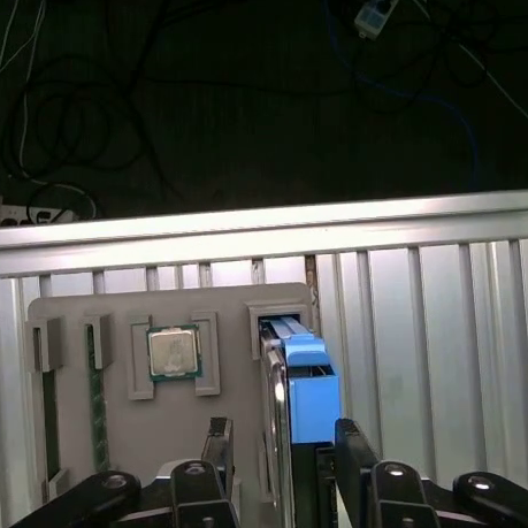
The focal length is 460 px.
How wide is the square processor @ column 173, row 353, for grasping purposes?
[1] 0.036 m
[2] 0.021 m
1
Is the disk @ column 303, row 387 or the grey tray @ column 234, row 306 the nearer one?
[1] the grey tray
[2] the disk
2
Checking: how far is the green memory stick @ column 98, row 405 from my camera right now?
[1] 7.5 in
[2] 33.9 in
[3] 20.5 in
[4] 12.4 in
4
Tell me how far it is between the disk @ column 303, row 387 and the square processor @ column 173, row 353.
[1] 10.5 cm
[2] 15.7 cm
2
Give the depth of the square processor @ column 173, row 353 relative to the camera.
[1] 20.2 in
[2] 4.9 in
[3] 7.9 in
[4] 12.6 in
4
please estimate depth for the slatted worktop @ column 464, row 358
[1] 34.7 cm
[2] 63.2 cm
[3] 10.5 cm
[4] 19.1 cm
1
